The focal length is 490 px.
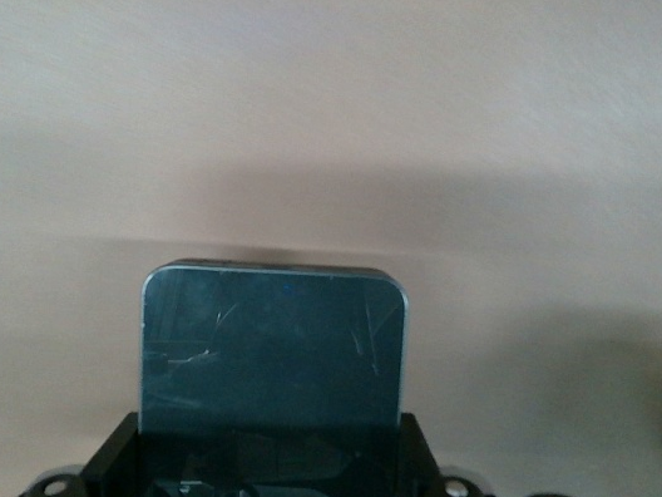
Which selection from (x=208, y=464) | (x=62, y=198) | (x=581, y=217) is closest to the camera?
(x=208, y=464)

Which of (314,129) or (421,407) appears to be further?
(421,407)

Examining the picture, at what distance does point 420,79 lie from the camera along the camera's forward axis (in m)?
0.183

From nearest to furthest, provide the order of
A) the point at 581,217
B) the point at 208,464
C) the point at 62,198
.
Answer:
the point at 208,464, the point at 62,198, the point at 581,217

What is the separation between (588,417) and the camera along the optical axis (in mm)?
221

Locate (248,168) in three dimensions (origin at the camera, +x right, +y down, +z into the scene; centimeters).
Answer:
(-3.1, -3.0, 18.4)

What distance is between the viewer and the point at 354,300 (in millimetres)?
136

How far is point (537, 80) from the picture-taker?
187mm

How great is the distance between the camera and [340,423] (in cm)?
13.7

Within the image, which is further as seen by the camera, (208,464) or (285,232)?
(285,232)

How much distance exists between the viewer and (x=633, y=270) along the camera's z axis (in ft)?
0.683

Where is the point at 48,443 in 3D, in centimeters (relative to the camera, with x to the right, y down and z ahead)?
(-12.1, 8.4, 19.9)

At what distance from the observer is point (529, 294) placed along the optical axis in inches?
8.10

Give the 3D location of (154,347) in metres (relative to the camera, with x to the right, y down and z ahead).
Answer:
(-0.050, 0.028, 0.134)

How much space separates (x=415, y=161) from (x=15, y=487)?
0.720 feet

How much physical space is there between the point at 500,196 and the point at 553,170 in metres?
0.023

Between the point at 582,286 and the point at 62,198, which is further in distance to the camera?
the point at 582,286

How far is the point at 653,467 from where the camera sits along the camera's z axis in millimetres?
230

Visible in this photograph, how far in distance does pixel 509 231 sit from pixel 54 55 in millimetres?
184

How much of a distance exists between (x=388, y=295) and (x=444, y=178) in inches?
2.89

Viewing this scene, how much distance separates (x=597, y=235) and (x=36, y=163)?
8.74 inches

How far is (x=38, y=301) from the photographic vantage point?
186 millimetres

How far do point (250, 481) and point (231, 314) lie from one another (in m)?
0.048
